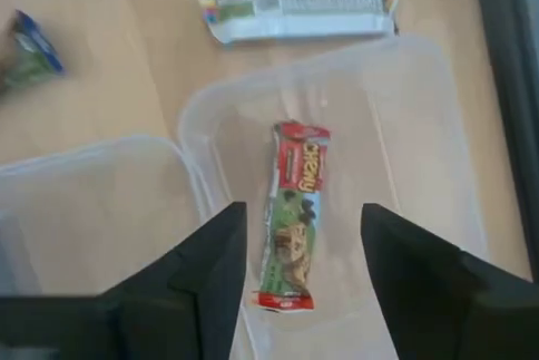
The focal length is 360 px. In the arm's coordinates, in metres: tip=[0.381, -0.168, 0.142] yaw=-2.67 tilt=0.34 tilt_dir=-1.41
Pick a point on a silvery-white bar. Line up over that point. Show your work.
Silvery-white bar: at (301, 13)
Where the gripper would land: (264, 178)
Offset right in the image ~ 0.022 m
Offset up in the image ~ 0.109 m
Image right, in the arm's axes = (cos(yaw), sin(yaw)) = (cos(-2.67), sin(-2.67)) = (-0.891, -0.454)
Image up, in the arm's axes = (-sin(yaw), cos(yaw)) = (0.454, -0.891)
Move = offset right * image right + offset up * image up = 0.022 * (-0.891, -0.454) + 0.109 * (0.454, -0.891) = (0.030, -0.107) m
Goal = tip + move = (0.381, -0.168) + (0.030, -0.107) = (0.411, -0.275) m
Distance to move = sqrt(0.030**2 + (-0.107)**2) = 0.111 m
Lined up before the move (within 0.02 m)? 0.111 >= 0.02, so no
